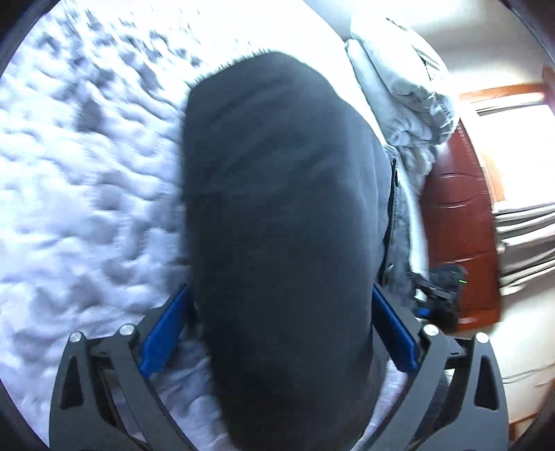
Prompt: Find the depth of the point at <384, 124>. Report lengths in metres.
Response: About 0.692 metres

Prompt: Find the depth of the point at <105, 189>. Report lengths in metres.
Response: About 0.068 metres

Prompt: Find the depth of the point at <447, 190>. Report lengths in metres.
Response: About 1.011 metres

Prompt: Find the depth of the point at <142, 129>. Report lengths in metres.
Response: About 0.086 metres

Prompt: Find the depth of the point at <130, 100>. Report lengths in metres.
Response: About 0.079 metres

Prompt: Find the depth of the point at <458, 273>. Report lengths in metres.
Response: About 0.268 metres

